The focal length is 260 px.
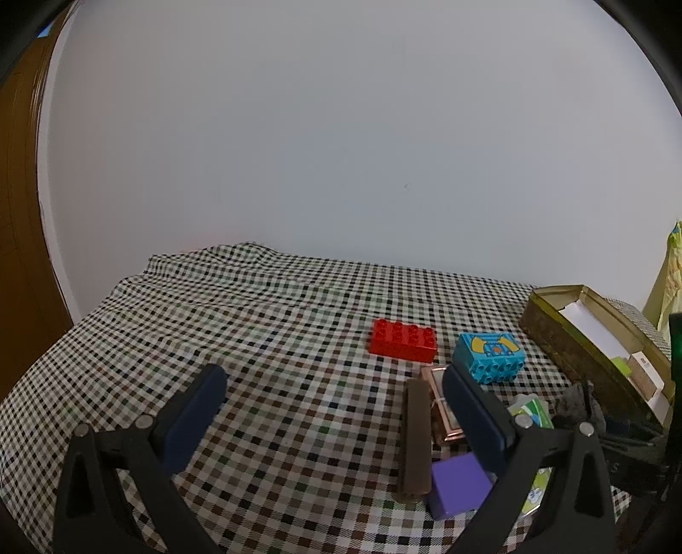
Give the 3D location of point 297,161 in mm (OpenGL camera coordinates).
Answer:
(-61, 204, -378)

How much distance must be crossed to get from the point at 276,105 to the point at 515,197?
16.39 inches

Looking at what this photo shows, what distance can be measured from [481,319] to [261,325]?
26.5 centimetres

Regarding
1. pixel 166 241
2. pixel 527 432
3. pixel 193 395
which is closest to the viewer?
pixel 527 432

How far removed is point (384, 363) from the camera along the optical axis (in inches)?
8.85

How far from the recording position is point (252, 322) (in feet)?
0.877

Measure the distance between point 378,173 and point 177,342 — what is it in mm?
353

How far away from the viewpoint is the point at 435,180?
35.7 cm

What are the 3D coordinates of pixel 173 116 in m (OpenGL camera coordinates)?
(-0.309, 0.330, -0.345)

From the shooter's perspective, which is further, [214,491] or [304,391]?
[304,391]

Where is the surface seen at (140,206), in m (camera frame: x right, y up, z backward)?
(-0.442, 0.188, -0.450)

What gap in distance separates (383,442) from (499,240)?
0.386m

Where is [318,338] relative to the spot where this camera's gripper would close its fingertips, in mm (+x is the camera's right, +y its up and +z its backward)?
(-16, -13, -122)

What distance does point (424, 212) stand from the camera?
15.23 inches

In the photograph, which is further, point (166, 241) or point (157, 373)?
point (166, 241)

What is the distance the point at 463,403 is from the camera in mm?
85

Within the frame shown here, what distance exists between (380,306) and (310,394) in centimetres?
15.1

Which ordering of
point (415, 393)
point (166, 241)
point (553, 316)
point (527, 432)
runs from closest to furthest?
1. point (527, 432)
2. point (415, 393)
3. point (553, 316)
4. point (166, 241)

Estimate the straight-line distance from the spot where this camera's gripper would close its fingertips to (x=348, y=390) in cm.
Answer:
8.2

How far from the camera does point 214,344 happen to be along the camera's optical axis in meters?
0.231

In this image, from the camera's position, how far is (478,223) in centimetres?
37.6

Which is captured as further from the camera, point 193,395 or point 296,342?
point 296,342

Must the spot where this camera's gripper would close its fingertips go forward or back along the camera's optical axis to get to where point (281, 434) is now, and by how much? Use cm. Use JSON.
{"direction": "forward", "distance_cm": 2.8}

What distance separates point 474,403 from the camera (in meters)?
0.077

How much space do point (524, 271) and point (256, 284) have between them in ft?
1.523

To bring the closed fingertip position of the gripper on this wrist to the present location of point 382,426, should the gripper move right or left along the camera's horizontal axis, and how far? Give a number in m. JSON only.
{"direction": "right", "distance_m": 0.035}

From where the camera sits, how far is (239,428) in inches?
6.20
